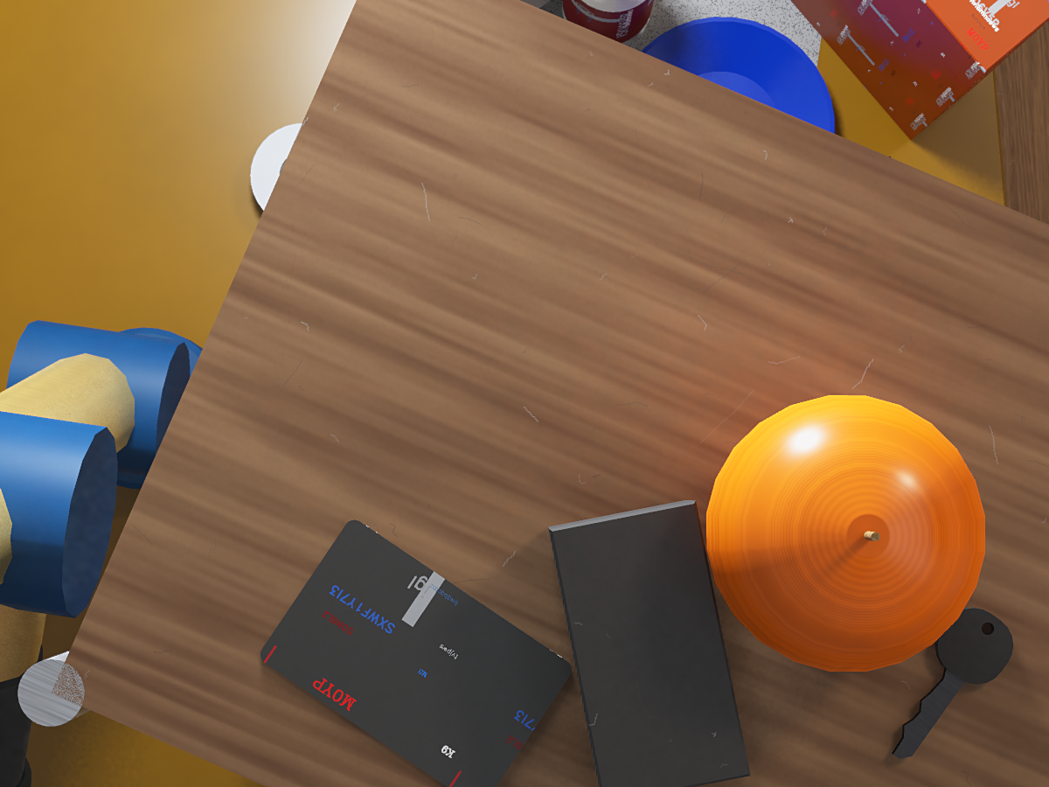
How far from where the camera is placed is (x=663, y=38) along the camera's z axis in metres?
1.20

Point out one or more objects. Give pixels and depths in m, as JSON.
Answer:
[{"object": "key", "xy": [960, 666], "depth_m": 0.569}]

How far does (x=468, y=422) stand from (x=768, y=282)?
0.11m

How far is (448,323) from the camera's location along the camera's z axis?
1.898ft

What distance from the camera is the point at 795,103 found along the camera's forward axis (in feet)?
3.96

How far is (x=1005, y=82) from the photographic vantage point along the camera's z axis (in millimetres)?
2091

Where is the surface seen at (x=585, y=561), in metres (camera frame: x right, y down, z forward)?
(0.018, 0.050, 0.540)

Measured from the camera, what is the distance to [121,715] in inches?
22.52

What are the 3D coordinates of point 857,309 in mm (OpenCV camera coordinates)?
(107, -27, 579)

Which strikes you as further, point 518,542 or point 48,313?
point 48,313

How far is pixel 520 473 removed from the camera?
1.889 feet

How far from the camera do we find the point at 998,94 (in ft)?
6.86

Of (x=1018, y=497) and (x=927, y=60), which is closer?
(x=1018, y=497)

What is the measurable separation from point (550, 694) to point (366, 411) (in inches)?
4.23

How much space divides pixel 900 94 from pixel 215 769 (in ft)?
2.08

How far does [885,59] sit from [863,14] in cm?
3.8

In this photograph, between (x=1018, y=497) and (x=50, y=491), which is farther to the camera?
(x=50, y=491)

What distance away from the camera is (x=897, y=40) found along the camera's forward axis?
1.10 meters
